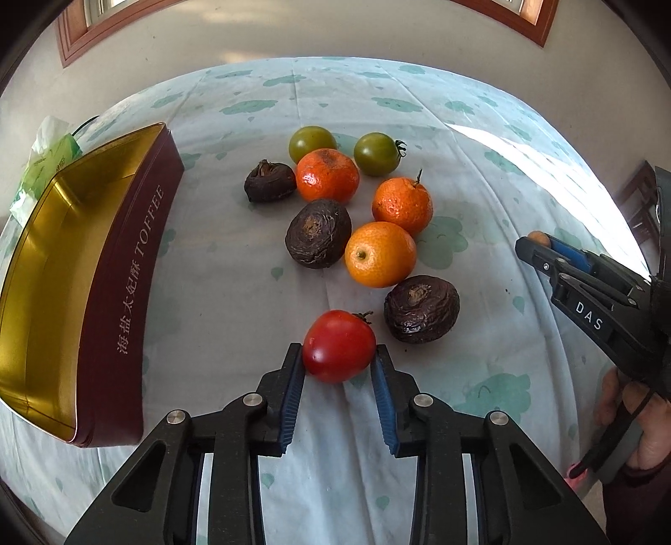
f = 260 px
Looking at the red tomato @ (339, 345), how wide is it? 30 millimeters
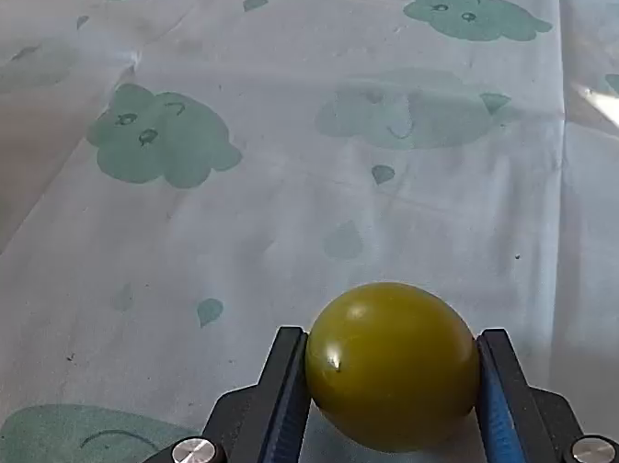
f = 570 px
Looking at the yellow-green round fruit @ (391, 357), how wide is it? 34 millimeters
